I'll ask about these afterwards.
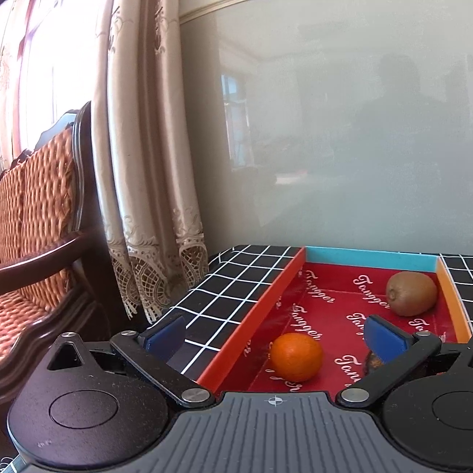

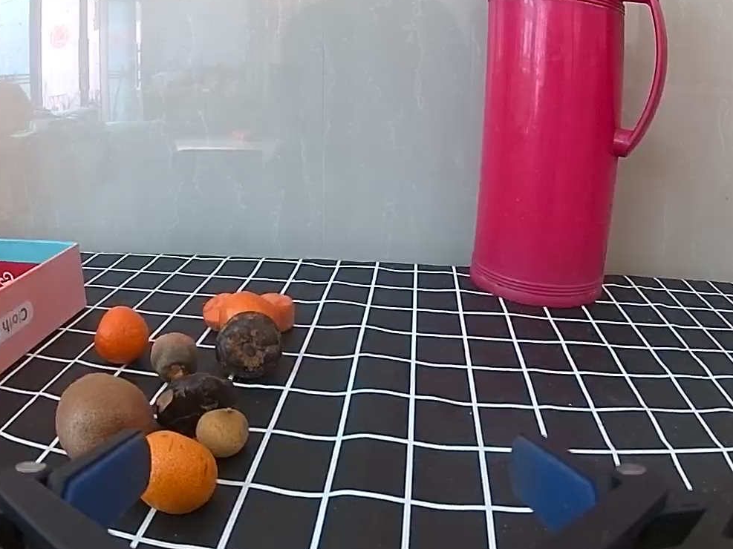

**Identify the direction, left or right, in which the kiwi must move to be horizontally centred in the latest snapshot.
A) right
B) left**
A) right

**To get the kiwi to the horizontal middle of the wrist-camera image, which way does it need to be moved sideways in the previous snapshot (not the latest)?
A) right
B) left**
B) left

